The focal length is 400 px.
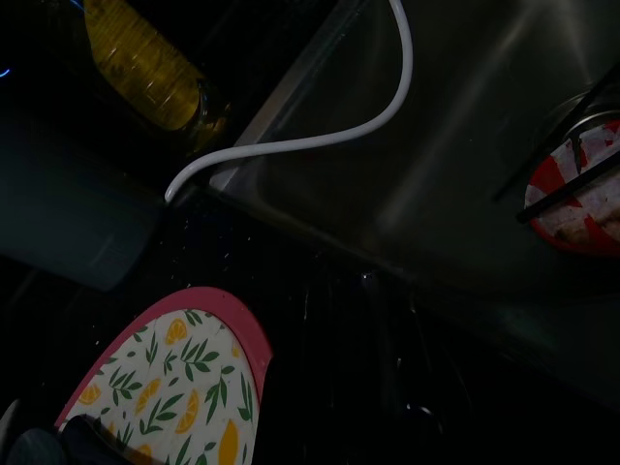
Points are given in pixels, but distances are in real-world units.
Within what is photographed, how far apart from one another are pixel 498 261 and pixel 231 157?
26.4cm

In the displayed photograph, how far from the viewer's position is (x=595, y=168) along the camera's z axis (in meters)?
0.289

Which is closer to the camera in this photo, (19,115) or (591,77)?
(19,115)

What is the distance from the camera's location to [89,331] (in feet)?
1.047

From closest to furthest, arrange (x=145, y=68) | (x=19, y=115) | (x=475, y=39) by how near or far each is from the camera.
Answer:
(x=19, y=115) → (x=145, y=68) → (x=475, y=39)

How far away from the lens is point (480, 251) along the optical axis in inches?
14.55

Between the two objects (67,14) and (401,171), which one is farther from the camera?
(401,171)

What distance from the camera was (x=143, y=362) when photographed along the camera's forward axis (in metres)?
0.215

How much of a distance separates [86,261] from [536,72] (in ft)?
1.661

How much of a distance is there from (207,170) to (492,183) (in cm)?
29.0

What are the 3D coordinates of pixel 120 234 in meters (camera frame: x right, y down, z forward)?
(-0.158, 0.005, 0.313)

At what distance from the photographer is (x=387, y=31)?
0.400 metres

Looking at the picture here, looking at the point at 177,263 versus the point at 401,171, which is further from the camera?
the point at 401,171

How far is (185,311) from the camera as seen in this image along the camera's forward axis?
206 millimetres

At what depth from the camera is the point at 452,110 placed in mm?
451

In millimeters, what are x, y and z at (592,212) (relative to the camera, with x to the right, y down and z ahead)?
(208, -12, 284)

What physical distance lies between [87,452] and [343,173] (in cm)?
30.9

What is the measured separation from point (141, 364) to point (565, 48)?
0.524 metres

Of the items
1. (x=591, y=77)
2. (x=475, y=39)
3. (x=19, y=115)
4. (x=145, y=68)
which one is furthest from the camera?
(x=475, y=39)

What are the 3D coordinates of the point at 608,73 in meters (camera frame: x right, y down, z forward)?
(0.294, -0.155, 0.380)

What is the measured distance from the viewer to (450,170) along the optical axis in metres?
0.431

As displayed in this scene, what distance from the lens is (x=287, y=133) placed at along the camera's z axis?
1.197 ft

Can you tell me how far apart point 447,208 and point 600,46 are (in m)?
0.238
